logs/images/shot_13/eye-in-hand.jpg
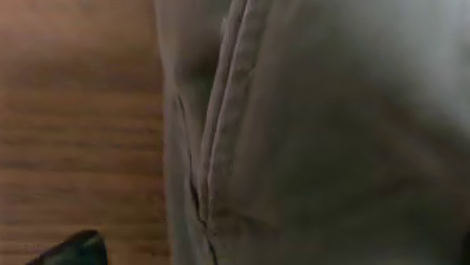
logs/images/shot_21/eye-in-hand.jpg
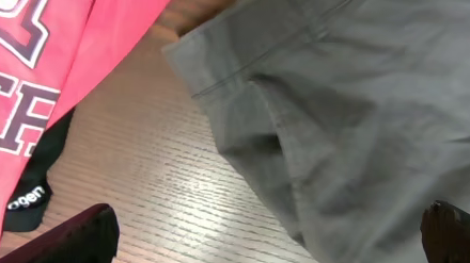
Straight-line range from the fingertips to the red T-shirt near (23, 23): 23.0 centimeters.
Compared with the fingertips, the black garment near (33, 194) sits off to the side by 17.2 centimeters left.
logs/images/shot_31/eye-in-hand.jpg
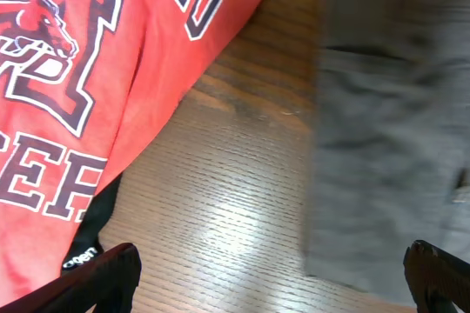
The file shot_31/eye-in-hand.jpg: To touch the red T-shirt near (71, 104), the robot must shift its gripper 13.4 centimeters left, 2.1 centimeters up and 11.3 centimeters forward.
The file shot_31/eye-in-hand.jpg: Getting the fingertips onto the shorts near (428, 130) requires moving 11.0 centimeters right, 0.2 centimeters up and 11.6 centimeters forward.
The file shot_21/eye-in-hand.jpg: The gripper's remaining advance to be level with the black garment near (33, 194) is 12.3 centimeters.
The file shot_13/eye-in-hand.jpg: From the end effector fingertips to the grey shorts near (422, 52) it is 6.1 centimeters.
